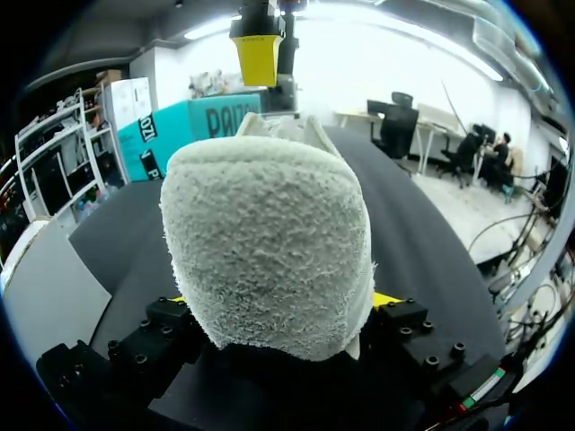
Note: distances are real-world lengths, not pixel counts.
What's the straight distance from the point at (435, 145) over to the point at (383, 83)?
Around 141.4 centimeters

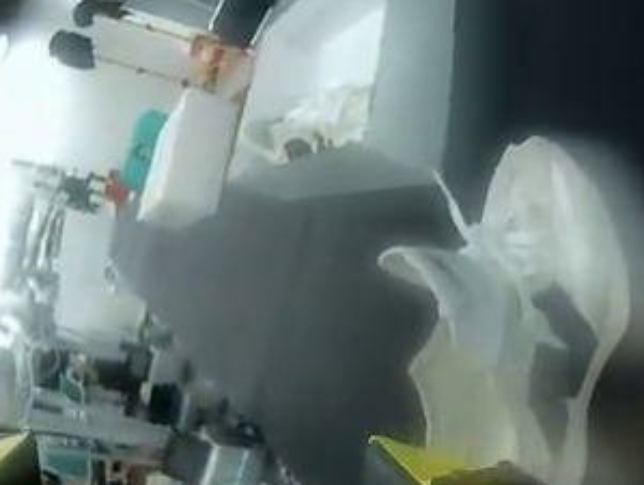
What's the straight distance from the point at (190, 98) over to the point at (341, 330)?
Around 80.5 centimeters

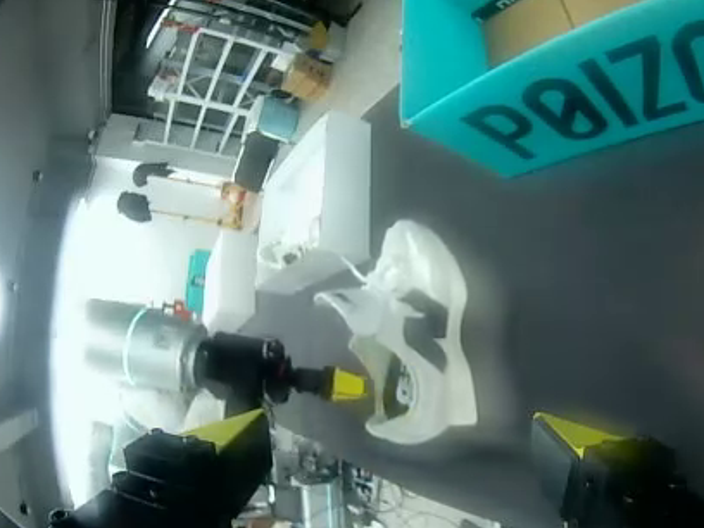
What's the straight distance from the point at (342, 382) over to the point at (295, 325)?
Around 52.4 centimeters

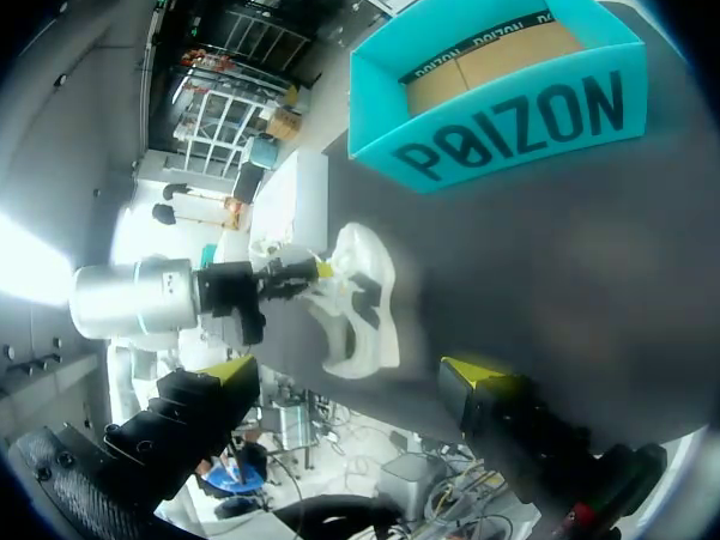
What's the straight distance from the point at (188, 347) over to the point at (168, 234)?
Around 202.4 centimeters

